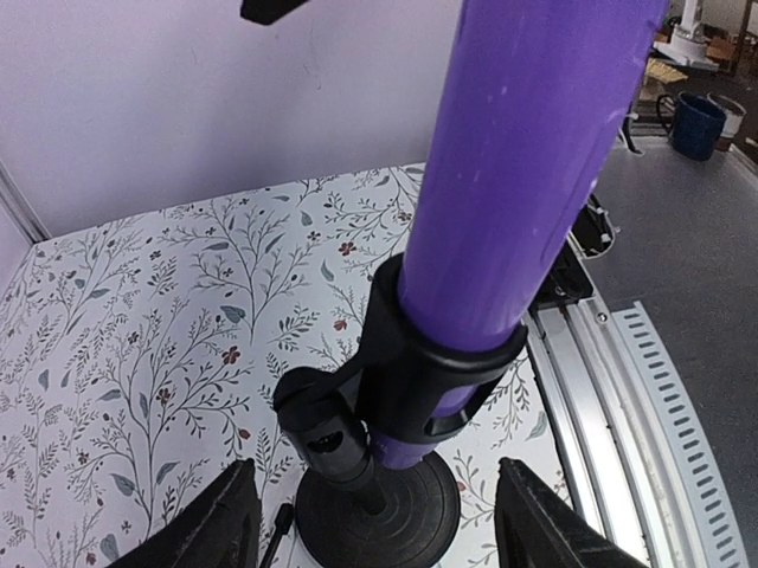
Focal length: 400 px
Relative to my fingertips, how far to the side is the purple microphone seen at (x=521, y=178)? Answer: Right 2.4 cm
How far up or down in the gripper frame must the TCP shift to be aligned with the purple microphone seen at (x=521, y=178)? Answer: Up 7.5 cm
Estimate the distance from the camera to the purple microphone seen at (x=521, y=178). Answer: Roughly 6.3 cm
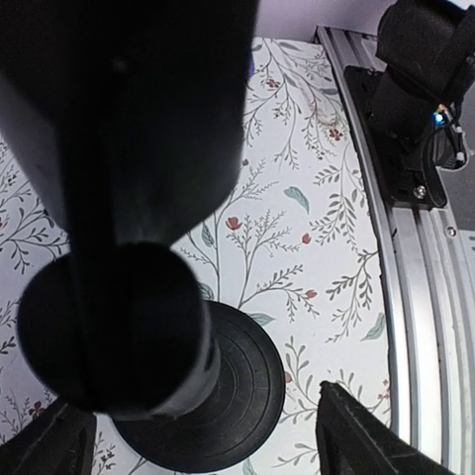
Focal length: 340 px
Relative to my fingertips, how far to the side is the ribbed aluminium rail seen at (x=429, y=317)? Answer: Right 17.3 cm
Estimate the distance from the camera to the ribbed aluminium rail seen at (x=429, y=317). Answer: Roughly 21.4 cm
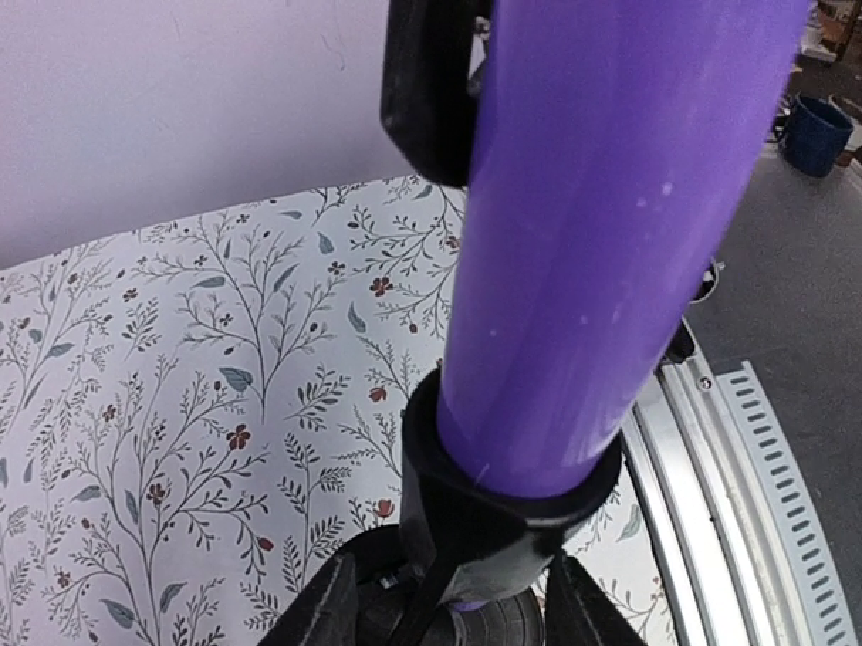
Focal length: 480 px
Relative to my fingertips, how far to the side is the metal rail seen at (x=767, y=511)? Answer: Right 21.5 cm
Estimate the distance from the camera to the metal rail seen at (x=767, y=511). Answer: Roughly 26.6 cm
